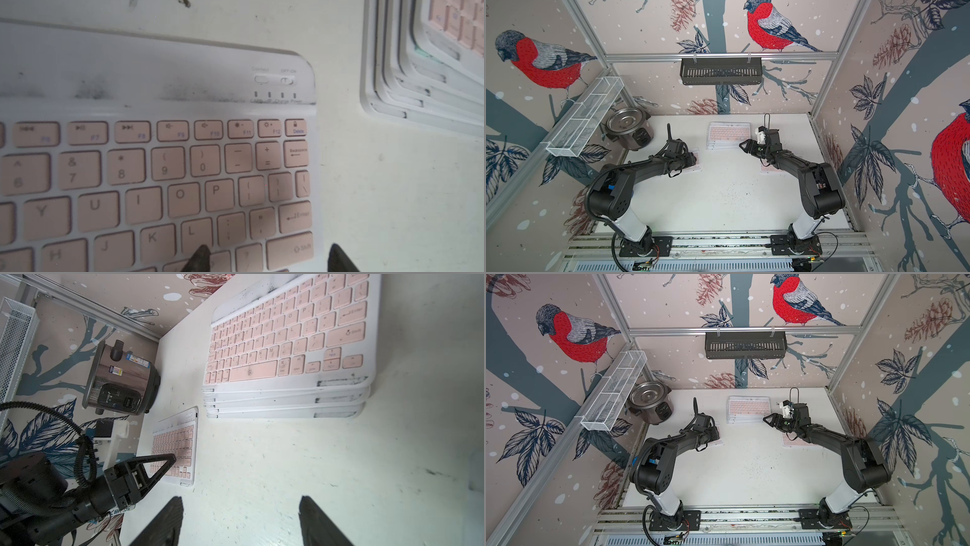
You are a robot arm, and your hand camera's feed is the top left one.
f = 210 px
Straight-line range from the fingertips to the pink keypad @ (165, 179): 2.2 inches.
